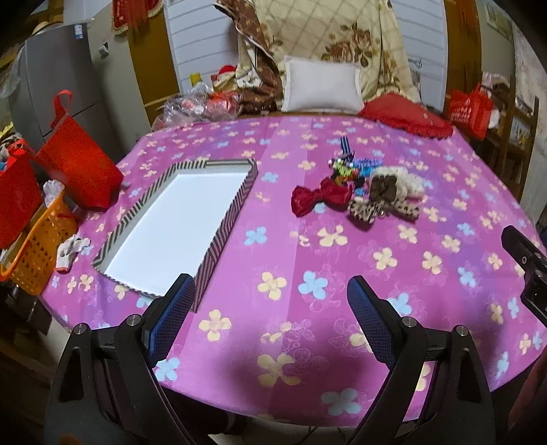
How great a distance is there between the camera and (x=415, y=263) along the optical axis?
0.250 meters

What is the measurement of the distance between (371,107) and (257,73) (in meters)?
0.584

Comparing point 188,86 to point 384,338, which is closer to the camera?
point 384,338

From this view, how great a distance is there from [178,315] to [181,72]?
1.492 metres

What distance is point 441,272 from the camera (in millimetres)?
229

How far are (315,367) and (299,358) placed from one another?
2.0cm

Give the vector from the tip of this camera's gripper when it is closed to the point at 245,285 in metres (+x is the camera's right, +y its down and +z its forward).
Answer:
(-0.032, 0.046, 0.135)

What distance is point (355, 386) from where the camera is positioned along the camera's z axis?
6.16 inches

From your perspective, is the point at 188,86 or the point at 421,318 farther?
the point at 188,86

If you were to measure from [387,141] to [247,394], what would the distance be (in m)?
0.690

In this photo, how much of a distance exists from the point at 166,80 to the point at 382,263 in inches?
60.06

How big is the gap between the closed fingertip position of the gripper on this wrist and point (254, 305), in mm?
132

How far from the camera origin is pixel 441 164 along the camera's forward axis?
438 mm

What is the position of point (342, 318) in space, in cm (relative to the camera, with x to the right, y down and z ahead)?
(8.3, 11.0, 21.8)

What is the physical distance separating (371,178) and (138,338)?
0.412 m

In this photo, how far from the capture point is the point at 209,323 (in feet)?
0.752

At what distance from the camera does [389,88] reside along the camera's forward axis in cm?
82.5

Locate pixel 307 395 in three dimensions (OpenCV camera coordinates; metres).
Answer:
(0.037, 0.175, 0.159)

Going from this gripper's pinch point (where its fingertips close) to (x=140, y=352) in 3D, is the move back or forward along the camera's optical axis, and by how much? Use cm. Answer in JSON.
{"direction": "back", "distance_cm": 8.0}

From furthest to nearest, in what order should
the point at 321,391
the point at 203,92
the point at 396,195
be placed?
1. the point at 203,92
2. the point at 396,195
3. the point at 321,391

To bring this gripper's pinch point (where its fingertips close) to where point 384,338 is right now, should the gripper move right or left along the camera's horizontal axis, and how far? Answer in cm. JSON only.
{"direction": "right", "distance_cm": 4.5}

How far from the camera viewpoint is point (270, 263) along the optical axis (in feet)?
0.941

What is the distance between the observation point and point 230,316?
9.26 inches

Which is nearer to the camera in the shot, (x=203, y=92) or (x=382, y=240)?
(x=382, y=240)

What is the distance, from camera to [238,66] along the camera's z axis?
2.991ft

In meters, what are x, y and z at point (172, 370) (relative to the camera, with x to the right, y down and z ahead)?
(-0.115, 0.173, 0.184)

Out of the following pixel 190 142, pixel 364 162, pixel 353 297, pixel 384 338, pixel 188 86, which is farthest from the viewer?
pixel 188 86
